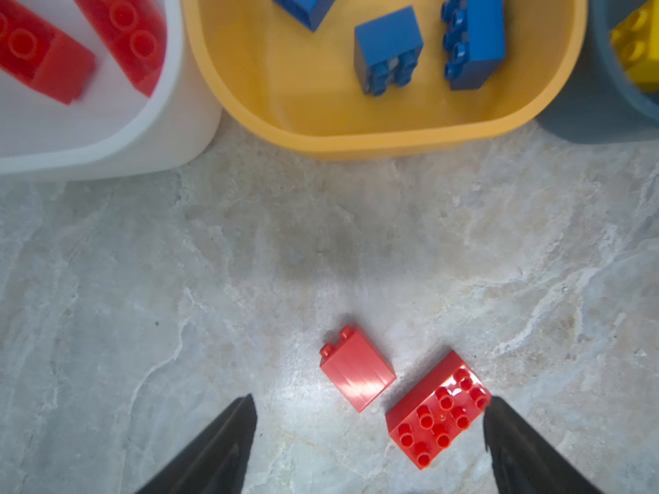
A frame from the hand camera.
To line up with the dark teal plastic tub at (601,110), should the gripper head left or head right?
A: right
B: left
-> A
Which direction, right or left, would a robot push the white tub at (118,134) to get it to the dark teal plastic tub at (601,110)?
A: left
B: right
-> B
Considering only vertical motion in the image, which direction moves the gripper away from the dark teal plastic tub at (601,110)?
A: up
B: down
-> B
